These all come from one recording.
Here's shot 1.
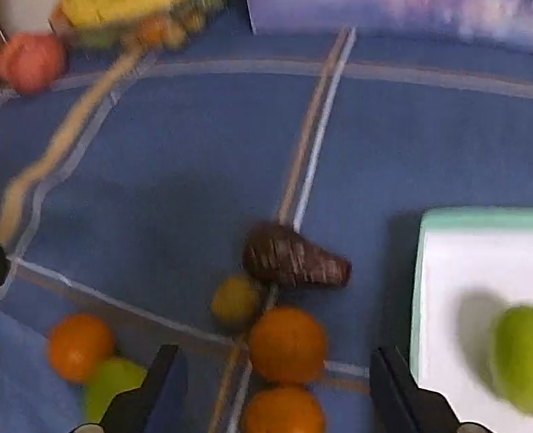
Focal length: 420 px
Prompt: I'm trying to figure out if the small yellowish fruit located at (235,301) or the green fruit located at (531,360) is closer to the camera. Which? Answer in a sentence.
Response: Of the small yellowish fruit located at (235,301) and the green fruit located at (531,360), the one in front from the camera's view is the green fruit.

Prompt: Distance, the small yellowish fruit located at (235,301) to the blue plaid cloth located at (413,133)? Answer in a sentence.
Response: The straight-line distance between the small yellowish fruit located at (235,301) and the blue plaid cloth located at (413,133) is 15.3 cm.

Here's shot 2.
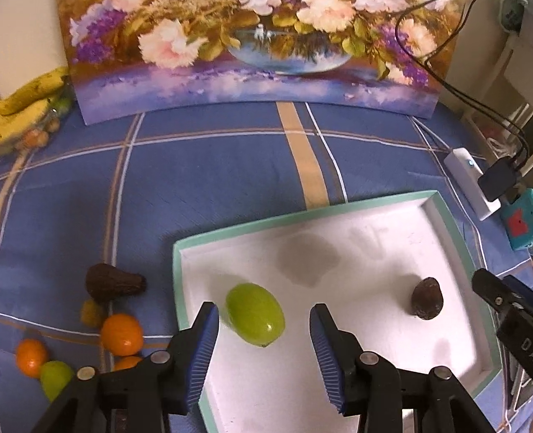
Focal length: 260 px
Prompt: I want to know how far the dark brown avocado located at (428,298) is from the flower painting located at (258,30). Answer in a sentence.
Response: A string stretched from the dark brown avocado located at (428,298) to the flower painting located at (258,30) would measure 34.4 cm.

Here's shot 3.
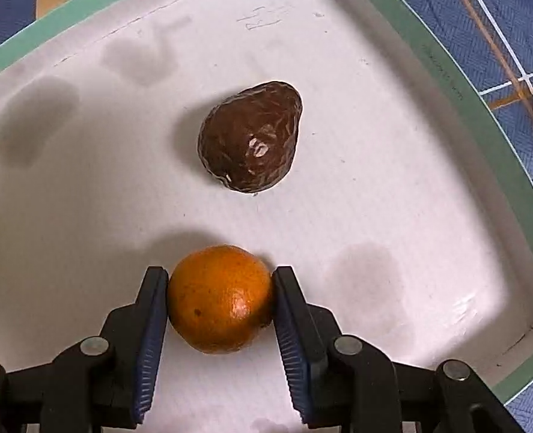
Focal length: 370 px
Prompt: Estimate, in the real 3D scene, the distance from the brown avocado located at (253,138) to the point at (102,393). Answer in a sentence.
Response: Measured point to point, the brown avocado located at (253,138) and the point at (102,393) are 8.3 cm apart.

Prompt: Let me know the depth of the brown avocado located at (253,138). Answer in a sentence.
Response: The z-distance from the camera to the brown avocado located at (253,138) is 11.3 cm.

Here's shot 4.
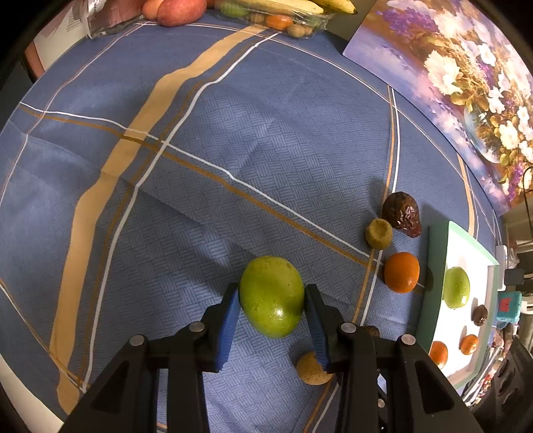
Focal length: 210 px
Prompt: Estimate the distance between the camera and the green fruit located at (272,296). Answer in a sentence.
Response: Measured from the camera, the green fruit located at (272,296) is 9.9 cm away.

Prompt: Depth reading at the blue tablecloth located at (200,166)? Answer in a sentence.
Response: The blue tablecloth located at (200,166) sits 13.1 cm from the camera.

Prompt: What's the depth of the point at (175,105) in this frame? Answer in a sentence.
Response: From the look of it, the point at (175,105) is 13.2 cm from the camera.

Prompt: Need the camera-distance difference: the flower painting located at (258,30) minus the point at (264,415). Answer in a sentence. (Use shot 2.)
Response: The depth gap between the point at (264,415) and the farther flower painting located at (258,30) is 10.4 cm.

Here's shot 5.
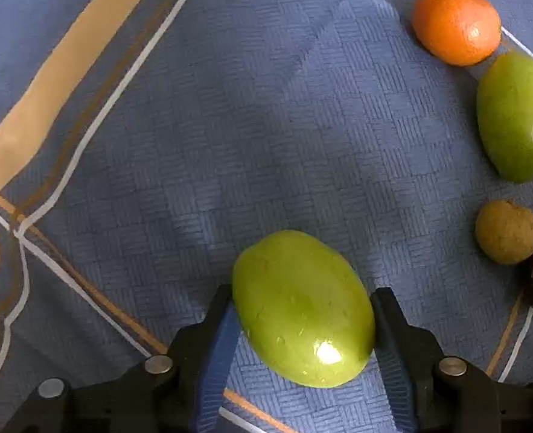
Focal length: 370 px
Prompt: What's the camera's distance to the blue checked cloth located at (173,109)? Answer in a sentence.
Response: The blue checked cloth located at (173,109) is at a depth of 12.9 cm.

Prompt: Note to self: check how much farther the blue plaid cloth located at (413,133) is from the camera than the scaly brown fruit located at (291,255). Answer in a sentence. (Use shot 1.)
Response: The range offset of the blue plaid cloth located at (413,133) beyond the scaly brown fruit located at (291,255) is 5.7 cm.

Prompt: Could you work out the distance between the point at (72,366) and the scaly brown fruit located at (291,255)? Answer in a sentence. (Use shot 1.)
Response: The real-world distance between the point at (72,366) and the scaly brown fruit located at (291,255) is approximately 12.3 cm.

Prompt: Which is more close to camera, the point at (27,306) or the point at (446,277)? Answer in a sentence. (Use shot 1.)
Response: Comparing the point at (27,306) with the point at (446,277), the nearer to the camera is the point at (446,277).

